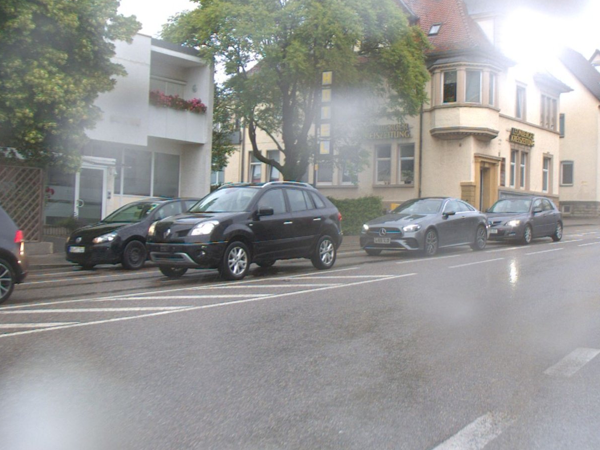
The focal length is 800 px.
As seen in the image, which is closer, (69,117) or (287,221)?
(287,221)

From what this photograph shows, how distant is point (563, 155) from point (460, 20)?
56.4 ft

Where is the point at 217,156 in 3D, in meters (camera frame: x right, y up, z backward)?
(-4.05, 3.20, -39.60)

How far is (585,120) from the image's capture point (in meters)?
51.8

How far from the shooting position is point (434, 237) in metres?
20.2

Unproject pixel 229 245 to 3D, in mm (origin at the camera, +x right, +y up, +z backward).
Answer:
(-1226, -338, -13996)

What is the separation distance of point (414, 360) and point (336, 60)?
23659 millimetres

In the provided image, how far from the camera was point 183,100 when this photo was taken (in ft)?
103

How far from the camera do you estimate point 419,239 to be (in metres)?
19.7

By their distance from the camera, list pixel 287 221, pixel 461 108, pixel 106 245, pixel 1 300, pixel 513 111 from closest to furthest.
pixel 1 300 < pixel 287 221 < pixel 106 245 < pixel 461 108 < pixel 513 111

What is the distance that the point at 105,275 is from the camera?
14.5 m

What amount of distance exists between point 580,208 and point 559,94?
914cm

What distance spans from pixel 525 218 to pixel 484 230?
10.2 feet

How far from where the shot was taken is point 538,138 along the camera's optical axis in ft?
146

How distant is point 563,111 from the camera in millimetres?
53581

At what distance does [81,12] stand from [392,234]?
970cm

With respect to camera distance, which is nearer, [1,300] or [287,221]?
[1,300]

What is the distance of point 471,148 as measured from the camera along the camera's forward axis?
126ft

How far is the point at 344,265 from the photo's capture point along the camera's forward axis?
1597 centimetres

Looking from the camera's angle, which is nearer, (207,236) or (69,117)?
(207,236)

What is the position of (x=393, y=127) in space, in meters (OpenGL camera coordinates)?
(4.78, 4.72, -40.89)

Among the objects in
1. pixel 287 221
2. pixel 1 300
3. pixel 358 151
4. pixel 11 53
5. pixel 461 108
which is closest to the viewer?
pixel 1 300

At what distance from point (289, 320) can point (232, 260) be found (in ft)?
16.1
